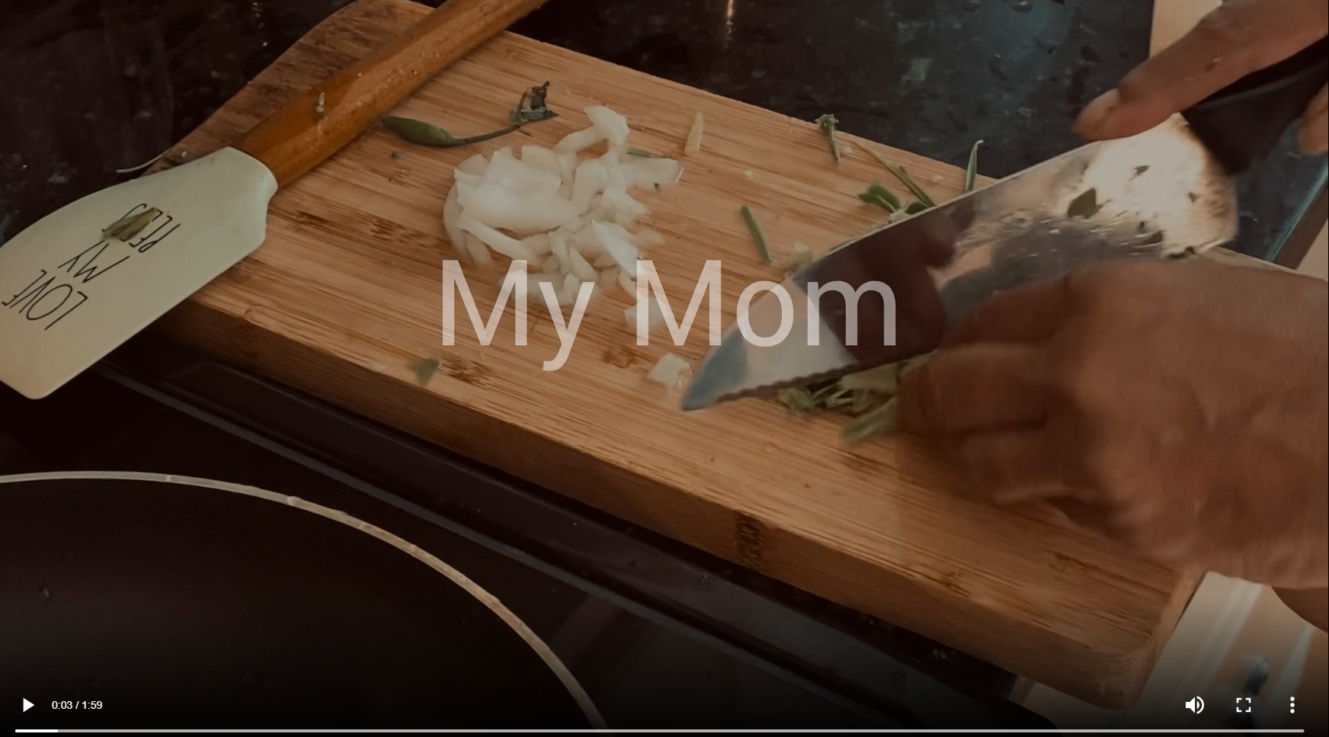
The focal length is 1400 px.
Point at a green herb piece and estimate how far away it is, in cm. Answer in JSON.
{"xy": [448, 140], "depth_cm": 51.5}
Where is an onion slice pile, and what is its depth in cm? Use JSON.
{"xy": [562, 209], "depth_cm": 49.1}
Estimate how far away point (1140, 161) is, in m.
0.443
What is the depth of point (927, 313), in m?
0.443
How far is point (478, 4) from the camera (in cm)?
54.0
